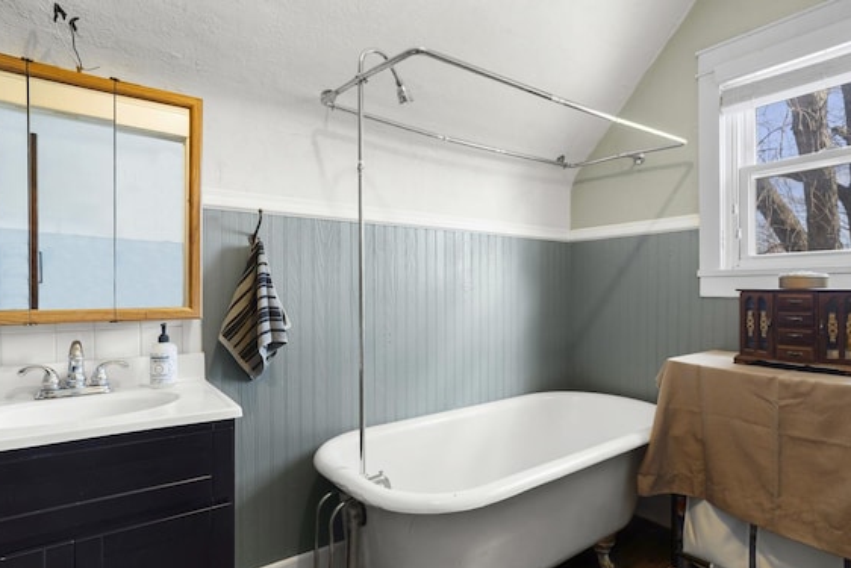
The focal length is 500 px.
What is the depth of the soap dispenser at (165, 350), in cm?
161.7
